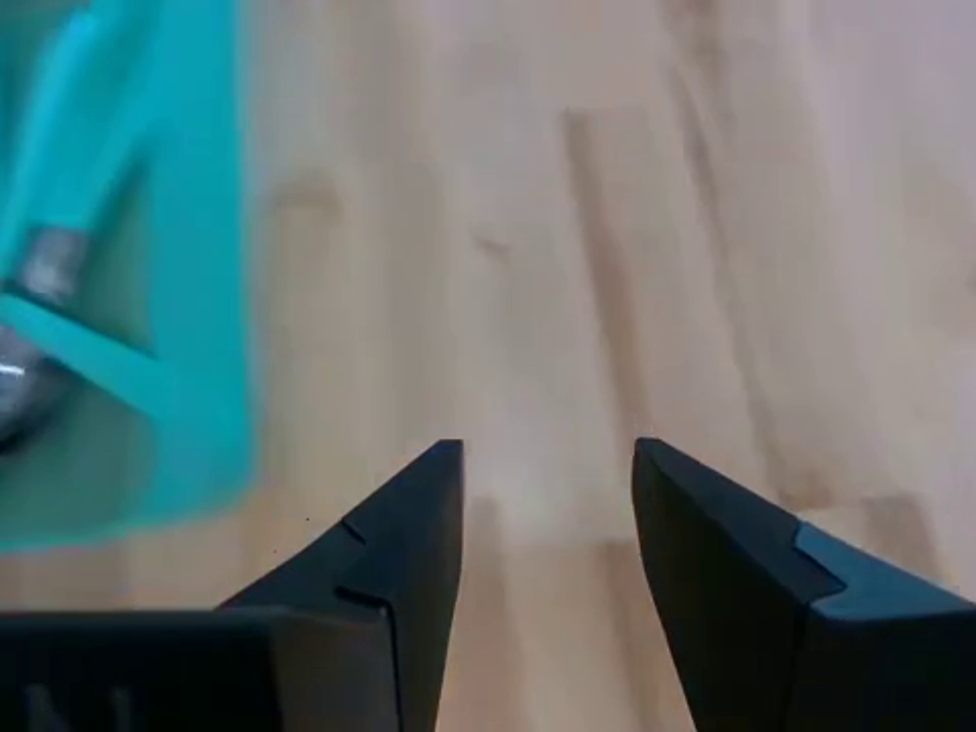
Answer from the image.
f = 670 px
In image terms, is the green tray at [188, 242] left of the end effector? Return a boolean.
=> true
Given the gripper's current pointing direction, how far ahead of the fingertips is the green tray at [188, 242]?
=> about 16 cm
